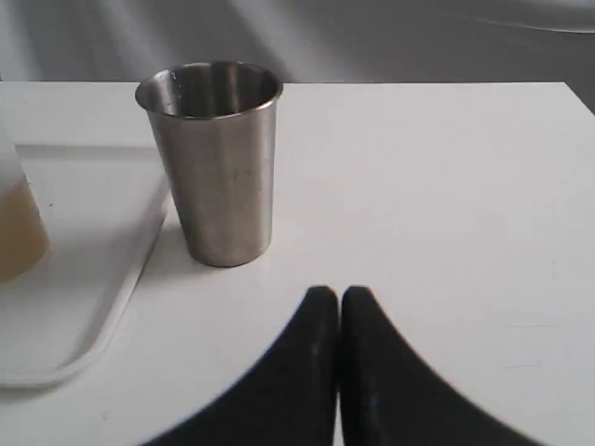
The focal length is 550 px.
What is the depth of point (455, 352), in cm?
32.5
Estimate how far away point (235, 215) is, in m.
0.359
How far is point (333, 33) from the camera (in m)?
0.885
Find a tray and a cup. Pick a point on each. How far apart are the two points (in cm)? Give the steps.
Tray: at (92, 297), depth: about 35.1 cm
Cup: at (215, 161), depth: about 33.0 cm
Difference across the image: about 11.7 cm
Depth difference = 35.1 - 33.0 = 2.1 cm
Total distance = sqrt(difference across the image^2 + depth difference^2) = sqrt(11.7^2 + 2.1^2) = 11.9 cm
